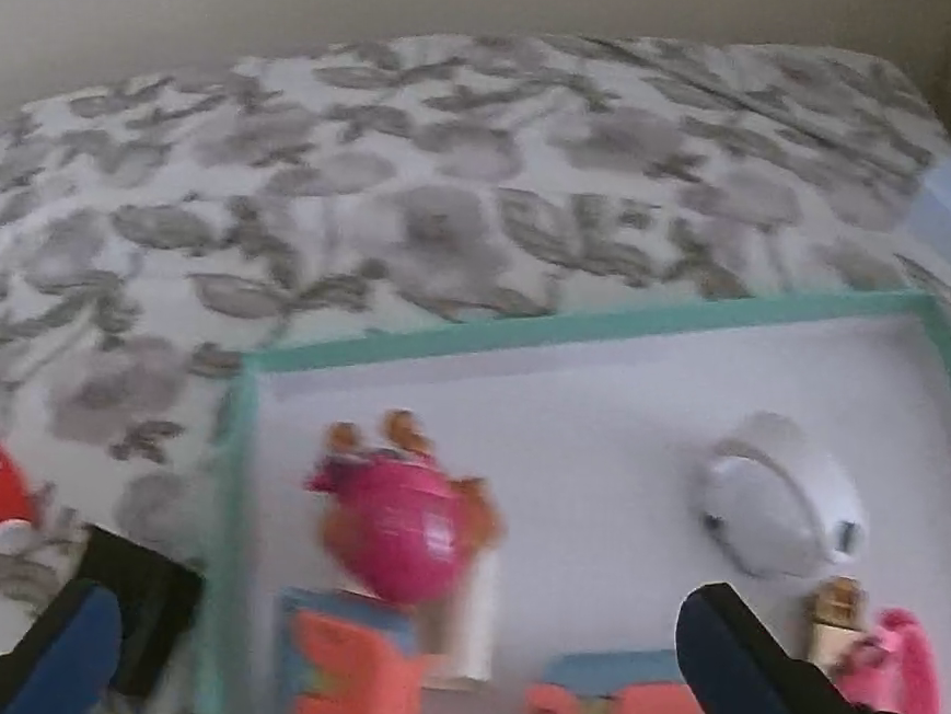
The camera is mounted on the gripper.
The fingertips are 3.9 in off the table.
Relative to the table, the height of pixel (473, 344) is 0.9 in.
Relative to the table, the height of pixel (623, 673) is 0.8 in.
